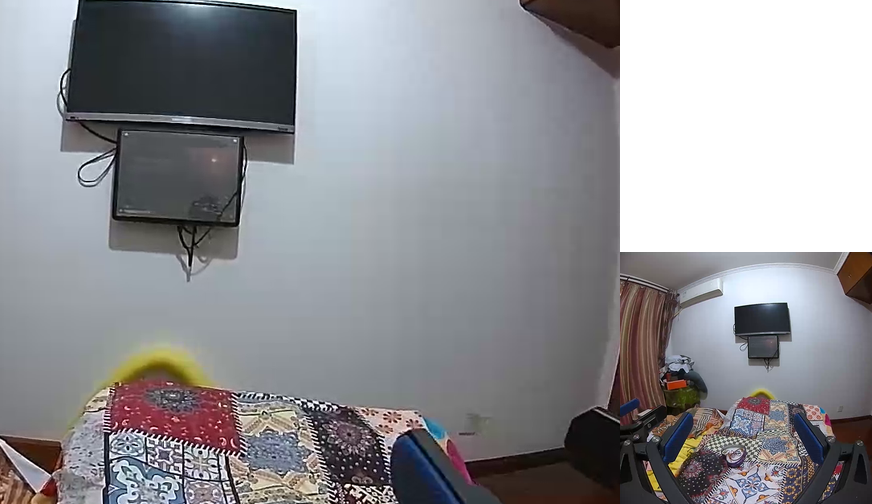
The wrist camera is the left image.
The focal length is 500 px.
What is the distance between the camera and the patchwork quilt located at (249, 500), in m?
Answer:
0.693
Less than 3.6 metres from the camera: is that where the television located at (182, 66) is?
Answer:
Yes
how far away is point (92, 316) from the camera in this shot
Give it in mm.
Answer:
1471
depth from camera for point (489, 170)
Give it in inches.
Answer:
72.8
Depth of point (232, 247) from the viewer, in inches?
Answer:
62.5
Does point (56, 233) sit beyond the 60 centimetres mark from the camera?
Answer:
Yes
